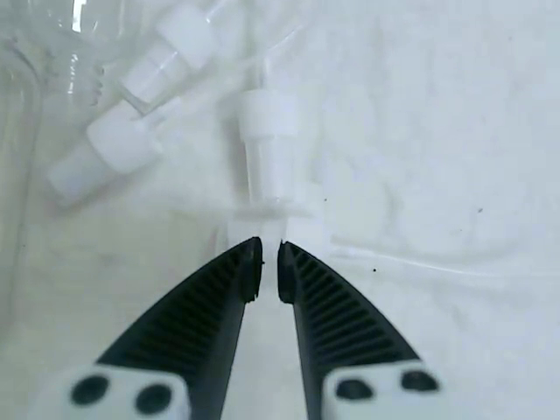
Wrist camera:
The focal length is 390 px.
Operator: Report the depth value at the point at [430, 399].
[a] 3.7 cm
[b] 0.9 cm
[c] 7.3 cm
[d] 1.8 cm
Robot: [c]
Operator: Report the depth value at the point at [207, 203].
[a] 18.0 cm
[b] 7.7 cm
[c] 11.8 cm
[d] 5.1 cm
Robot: [a]
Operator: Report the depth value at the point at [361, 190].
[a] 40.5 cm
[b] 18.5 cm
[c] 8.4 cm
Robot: [b]
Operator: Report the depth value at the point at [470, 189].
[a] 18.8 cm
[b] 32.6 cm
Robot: [a]
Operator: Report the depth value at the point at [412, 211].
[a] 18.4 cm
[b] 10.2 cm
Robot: [a]
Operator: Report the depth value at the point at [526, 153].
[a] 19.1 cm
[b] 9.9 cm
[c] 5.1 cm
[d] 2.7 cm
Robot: [a]
